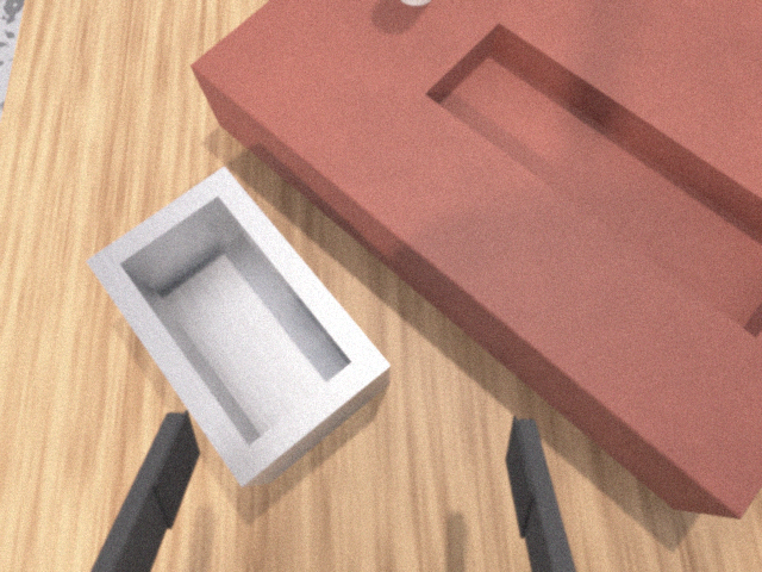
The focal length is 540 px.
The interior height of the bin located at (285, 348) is 2.9 centimetres.
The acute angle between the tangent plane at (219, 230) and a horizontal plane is 90°.
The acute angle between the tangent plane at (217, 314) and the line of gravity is 90°.
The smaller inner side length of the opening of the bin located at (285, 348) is 3.6 centimetres.
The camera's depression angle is 72°.
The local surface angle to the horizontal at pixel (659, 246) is 0°.
